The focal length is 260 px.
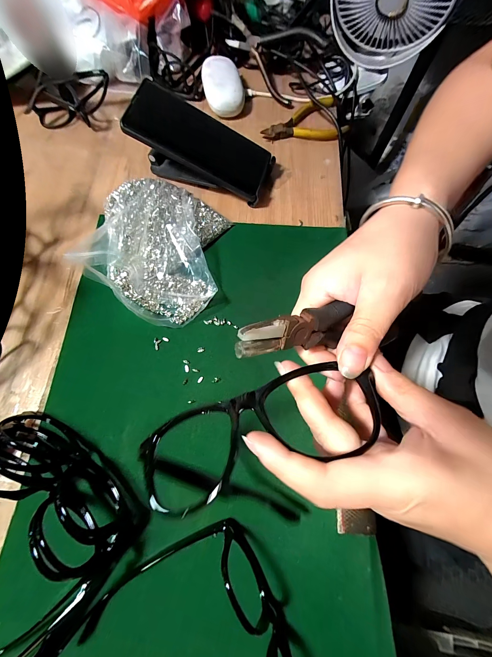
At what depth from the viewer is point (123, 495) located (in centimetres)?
23.8

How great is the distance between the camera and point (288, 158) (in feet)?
1.19

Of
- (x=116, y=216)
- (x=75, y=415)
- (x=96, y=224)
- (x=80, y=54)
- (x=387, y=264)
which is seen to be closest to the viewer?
(x=387, y=264)

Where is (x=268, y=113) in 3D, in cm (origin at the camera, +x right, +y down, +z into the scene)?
(3.3, -32.0, 39.0)

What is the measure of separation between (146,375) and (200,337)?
0.223ft

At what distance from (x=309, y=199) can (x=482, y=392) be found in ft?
0.92

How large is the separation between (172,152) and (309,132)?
0.652ft

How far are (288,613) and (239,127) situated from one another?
55.4cm

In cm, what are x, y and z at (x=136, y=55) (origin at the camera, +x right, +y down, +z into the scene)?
(-15.4, -38.3, 36.7)

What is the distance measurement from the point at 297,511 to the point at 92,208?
1.355ft

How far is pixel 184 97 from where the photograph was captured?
1.319 feet

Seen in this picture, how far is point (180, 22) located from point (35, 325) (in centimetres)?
46.1

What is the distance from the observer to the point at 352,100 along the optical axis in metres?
0.41

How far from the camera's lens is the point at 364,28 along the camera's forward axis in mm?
377

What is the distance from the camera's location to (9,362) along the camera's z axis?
0.903 ft

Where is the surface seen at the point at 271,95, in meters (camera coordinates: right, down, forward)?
(0.039, -0.351, 0.395)

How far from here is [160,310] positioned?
291 mm

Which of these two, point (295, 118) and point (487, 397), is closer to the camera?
point (487, 397)

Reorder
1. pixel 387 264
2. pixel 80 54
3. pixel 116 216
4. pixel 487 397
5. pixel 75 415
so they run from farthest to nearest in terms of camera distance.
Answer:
pixel 80 54, pixel 116 216, pixel 75 415, pixel 487 397, pixel 387 264

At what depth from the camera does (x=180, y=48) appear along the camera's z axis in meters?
0.41

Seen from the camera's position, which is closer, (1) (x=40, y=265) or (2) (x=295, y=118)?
(1) (x=40, y=265)

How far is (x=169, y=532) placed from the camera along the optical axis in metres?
0.23

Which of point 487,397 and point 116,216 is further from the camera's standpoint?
point 116,216
